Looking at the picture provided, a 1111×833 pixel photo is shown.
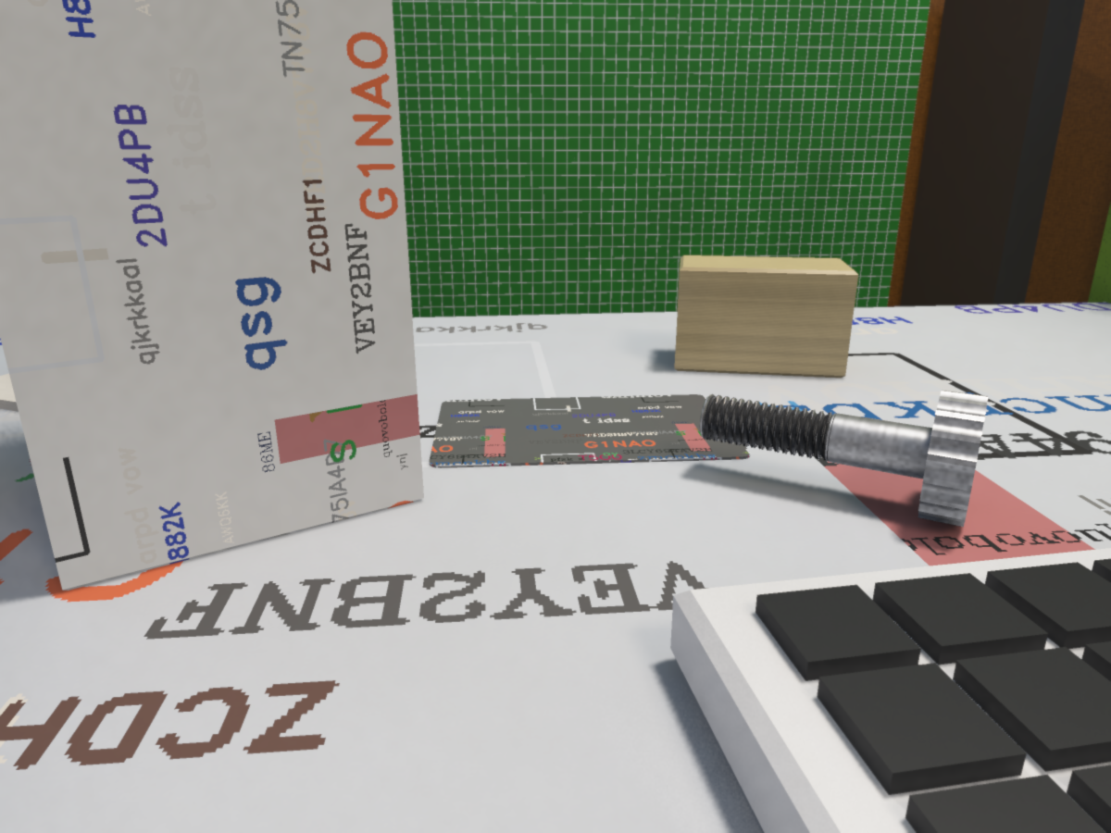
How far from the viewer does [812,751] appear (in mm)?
90

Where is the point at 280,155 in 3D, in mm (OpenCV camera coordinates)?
(-52, -49, 146)

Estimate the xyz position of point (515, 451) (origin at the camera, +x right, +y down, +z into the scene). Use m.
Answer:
(-0.011, 0.009, 0.212)

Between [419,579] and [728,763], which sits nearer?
[728,763]

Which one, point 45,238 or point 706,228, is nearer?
point 45,238

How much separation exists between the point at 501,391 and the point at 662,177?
0.403 m

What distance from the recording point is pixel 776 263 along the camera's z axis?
28.2cm

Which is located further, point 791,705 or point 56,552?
point 56,552

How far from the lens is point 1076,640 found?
107mm

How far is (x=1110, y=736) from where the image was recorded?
0.088 m

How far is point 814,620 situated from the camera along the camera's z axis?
10.9cm

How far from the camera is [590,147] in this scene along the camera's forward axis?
0.599 meters

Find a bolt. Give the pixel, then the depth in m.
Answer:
(867,443), 0.174 m

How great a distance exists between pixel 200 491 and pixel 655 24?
538 millimetres

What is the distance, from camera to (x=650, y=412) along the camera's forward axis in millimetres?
241

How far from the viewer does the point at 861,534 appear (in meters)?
0.168

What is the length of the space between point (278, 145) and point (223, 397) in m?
0.049

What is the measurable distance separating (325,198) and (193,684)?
9.1cm
